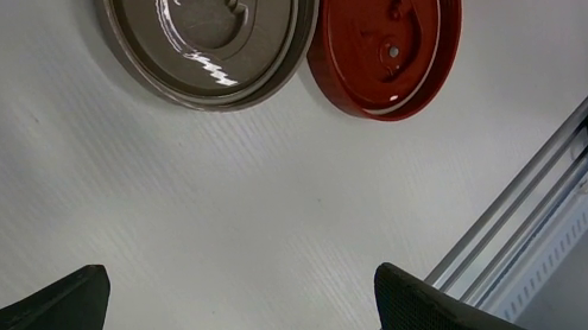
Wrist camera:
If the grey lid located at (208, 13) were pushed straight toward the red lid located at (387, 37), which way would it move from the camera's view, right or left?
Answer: Right.
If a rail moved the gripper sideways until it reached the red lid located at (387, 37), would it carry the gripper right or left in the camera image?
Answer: Right.
